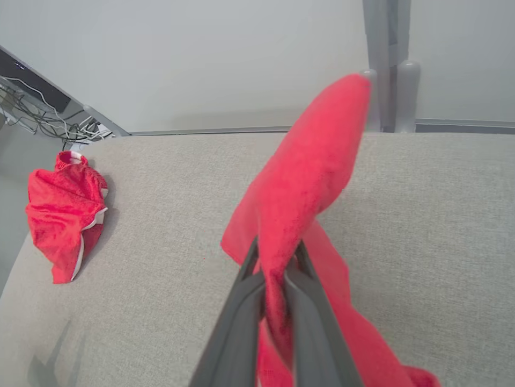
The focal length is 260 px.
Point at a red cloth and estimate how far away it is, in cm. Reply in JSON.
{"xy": [67, 191], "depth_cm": 37.1}
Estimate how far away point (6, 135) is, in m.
1.56
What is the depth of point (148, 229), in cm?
36.0
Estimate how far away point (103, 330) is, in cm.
32.6
